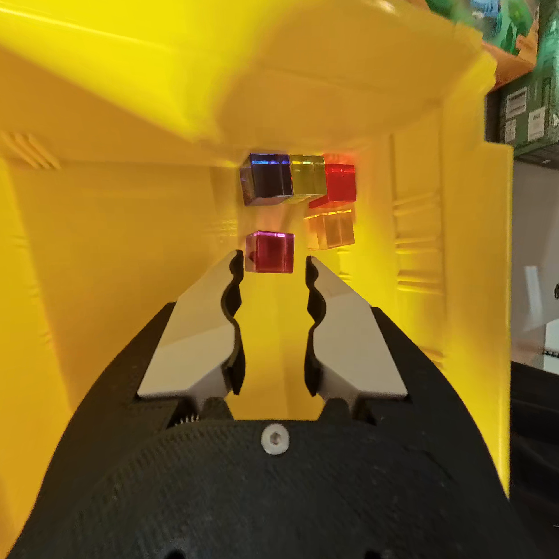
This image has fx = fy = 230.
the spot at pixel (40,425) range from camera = 10.4 cm.
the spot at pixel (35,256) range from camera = 11.4 cm.
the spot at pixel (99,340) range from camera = 12.7 cm.
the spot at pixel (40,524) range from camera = 4.2 cm.
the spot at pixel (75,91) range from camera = 7.8 cm.
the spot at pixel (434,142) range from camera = 11.9 cm.
